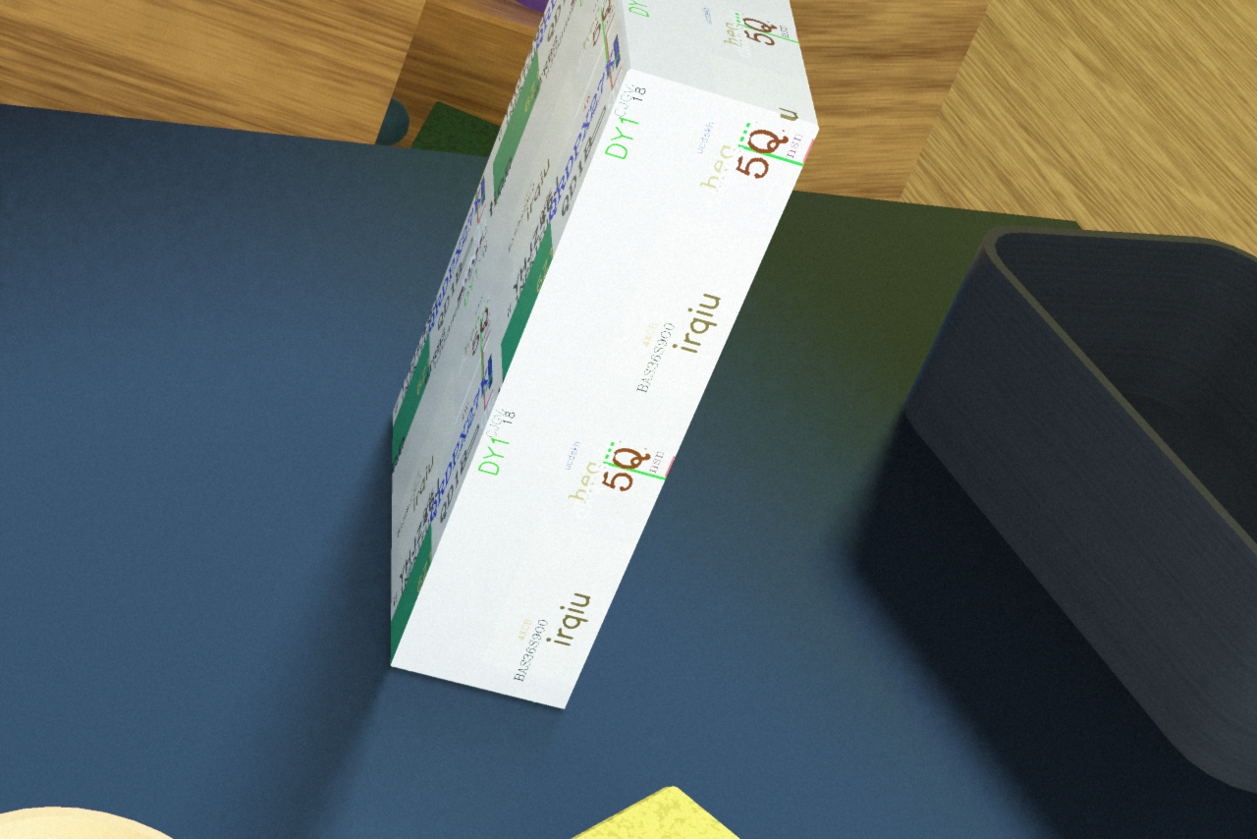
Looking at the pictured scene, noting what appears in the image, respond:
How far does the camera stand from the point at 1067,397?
1156mm

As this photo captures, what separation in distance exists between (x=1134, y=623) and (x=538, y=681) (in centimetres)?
25.0

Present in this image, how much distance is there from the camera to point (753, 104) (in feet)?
2.900

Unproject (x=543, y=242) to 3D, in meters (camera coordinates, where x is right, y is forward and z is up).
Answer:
(-0.025, 0.925, 0.052)

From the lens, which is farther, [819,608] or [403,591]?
[819,608]

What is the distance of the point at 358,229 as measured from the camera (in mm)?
1207

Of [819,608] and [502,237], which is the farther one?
[819,608]

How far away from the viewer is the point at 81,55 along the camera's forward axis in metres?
2.409

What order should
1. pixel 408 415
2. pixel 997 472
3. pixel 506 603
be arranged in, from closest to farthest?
1. pixel 506 603
2. pixel 408 415
3. pixel 997 472

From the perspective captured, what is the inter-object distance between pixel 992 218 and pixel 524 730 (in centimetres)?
51.7

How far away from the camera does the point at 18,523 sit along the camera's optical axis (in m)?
0.978

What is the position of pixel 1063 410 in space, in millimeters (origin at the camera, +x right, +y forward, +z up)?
(161, 1158, 3)

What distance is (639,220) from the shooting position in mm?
901

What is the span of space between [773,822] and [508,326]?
18.1 cm

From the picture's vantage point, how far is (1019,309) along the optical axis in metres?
1.179

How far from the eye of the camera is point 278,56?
240.8 centimetres

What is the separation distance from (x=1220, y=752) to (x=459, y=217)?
0.368 metres
